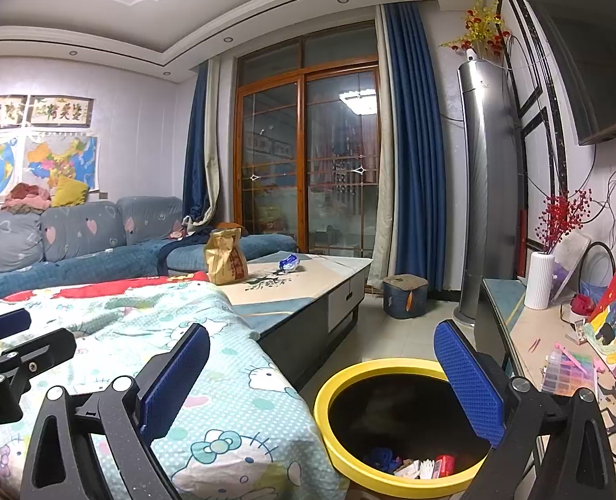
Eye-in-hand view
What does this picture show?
It shows a home living room with a patterned sofa, wood-framed glass sliding doors, blue curtains, a tall silver floor unit and a Hello Kitty cover in the foreground, with blue-padded grippers at the edges.
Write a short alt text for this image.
A wide-angle view of a living room with a blue sofa, a long table and a yellow-rimmed bin, seen between gripper jaws.
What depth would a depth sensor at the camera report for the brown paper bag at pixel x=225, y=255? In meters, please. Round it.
~1.2 m
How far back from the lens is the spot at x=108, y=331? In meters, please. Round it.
~0.4 m
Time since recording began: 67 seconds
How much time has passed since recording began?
67 seconds have passed since recording began.
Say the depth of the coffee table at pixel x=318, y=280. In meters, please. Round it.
~1.3 m
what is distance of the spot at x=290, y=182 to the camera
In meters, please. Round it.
~2.8 m
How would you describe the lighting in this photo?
Bright, even indoor lighting
